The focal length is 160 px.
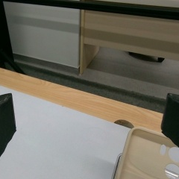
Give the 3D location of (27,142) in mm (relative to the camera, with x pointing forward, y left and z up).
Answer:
(304, 120, -103)

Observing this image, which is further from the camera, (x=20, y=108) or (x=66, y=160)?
(x=20, y=108)

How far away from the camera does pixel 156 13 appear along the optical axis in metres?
0.844

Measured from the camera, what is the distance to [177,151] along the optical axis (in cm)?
21.6

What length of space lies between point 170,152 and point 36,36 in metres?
1.572

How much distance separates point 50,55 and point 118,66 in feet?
2.441

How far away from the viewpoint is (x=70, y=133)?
1.081 ft

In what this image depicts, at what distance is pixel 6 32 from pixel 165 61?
1.717 meters

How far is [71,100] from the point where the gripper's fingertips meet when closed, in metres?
0.331

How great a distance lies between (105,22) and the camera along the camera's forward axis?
1.268 metres

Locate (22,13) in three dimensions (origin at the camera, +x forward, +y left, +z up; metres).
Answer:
(1.438, 0.626, 0.703)

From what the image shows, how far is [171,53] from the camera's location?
1.247 metres

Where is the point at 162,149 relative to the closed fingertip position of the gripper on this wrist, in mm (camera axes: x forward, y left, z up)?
(106, -96, -69)

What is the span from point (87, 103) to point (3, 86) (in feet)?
0.855

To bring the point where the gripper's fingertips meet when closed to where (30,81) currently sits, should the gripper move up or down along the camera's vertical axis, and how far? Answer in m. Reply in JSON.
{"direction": "up", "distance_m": 0.033}

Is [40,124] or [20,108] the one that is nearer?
[40,124]

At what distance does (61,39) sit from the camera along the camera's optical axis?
57.42 inches

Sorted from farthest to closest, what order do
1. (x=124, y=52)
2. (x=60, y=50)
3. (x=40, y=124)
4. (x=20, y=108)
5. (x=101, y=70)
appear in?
(x=124, y=52) → (x=101, y=70) → (x=60, y=50) → (x=20, y=108) → (x=40, y=124)

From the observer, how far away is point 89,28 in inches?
52.88

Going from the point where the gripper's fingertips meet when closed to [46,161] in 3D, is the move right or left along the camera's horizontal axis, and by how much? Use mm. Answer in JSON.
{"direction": "left", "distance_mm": 73}

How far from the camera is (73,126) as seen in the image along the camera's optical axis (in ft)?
1.128

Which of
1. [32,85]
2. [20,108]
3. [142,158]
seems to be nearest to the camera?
[142,158]

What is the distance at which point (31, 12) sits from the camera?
139.8cm

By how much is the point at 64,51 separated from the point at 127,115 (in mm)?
1246

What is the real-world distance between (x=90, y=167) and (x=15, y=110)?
0.215 metres

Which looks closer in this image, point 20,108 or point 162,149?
point 162,149

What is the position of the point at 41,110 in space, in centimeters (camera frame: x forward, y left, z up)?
(37.4, 11.4, -4.9)
